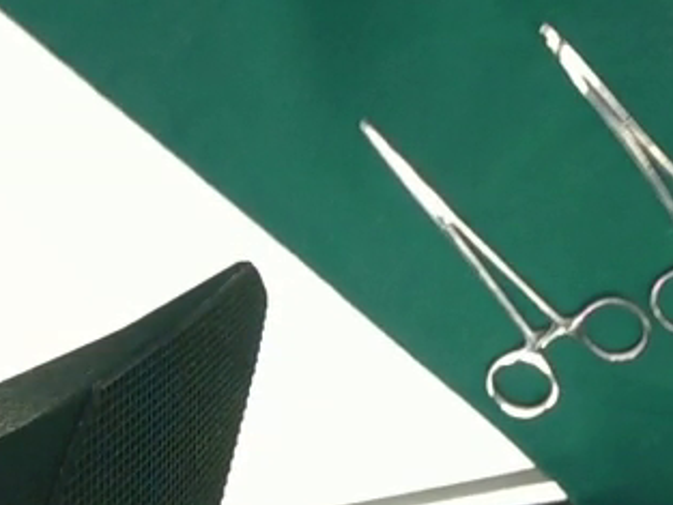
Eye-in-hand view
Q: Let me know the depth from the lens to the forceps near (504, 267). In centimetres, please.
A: Roughly 28.4 cm.
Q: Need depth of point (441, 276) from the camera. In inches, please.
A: Roughly 11.4 in.
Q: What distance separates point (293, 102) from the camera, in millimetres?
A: Roughly 267 mm.
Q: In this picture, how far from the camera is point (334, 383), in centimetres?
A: Roughly 32.2 cm.
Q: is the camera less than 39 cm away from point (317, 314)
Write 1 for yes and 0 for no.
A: 1
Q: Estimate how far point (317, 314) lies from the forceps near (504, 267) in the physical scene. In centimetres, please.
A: Roughly 6.9 cm.
